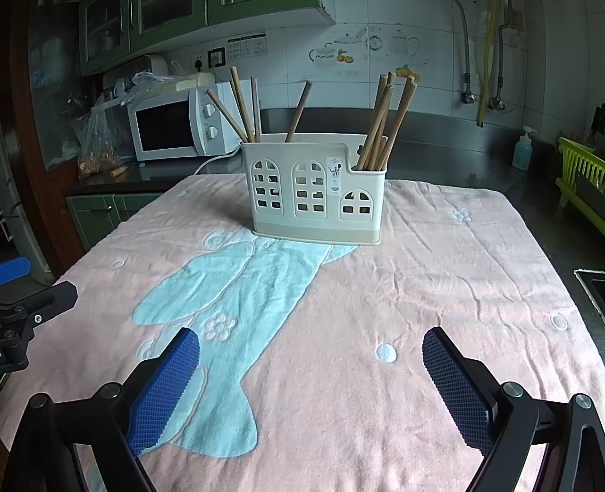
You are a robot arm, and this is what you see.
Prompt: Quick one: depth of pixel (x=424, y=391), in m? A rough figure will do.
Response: Pixel (x=424, y=391) sits about 0.21 m away.

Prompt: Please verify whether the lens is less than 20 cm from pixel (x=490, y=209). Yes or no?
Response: no

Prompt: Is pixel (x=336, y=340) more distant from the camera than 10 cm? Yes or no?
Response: yes

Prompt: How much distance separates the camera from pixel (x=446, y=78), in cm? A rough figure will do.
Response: About 87 cm from the camera.

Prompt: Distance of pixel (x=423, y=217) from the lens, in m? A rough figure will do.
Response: 0.46 m from the camera.

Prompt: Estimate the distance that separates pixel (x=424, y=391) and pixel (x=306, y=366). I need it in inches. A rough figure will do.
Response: Around 4 in.

